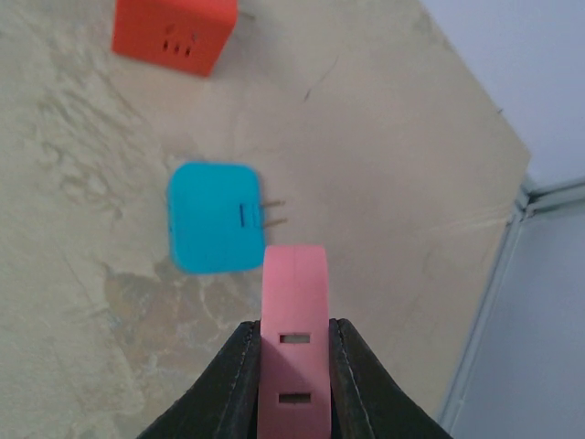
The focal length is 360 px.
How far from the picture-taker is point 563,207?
0.431 m

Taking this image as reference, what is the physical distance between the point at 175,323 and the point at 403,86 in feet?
0.960

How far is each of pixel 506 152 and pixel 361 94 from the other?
0.715 ft

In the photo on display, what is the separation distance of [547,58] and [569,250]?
20.4cm

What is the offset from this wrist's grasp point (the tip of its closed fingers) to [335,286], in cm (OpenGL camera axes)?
(3.0, -1.6, -15.9)

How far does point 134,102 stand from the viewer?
0.698 ft

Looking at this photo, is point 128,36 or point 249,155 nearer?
point 128,36

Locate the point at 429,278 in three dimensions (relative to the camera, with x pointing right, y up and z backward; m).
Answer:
(0.116, -0.052, -0.304)

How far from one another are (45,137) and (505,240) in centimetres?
44.2

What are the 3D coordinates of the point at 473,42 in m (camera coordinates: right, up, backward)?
(0.201, 0.195, -0.395)

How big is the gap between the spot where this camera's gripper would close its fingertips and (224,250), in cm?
11.6

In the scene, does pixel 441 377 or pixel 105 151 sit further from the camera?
pixel 441 377

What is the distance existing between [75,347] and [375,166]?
0.241m

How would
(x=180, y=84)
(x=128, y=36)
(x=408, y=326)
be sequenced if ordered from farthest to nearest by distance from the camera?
(x=408, y=326), (x=180, y=84), (x=128, y=36)

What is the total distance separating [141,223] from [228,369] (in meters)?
0.151

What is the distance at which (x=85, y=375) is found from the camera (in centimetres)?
17.2

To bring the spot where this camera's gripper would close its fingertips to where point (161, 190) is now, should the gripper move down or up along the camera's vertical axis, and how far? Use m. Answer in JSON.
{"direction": "up", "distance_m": 0.049}

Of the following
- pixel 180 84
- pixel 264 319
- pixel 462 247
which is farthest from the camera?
pixel 462 247

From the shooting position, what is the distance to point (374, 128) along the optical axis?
1.020ft

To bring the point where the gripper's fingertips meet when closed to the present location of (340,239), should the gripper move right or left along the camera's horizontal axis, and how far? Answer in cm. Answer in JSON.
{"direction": "right", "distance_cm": 3.5}

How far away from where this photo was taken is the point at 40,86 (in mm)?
190

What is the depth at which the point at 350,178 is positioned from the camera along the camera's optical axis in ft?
0.932

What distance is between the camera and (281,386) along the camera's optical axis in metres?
0.083

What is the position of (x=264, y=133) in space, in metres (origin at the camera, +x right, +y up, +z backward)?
(-0.020, 0.060, -0.254)

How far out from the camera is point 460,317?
31.2 centimetres

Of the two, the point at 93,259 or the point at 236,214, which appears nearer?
the point at 93,259

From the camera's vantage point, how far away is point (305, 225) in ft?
0.832
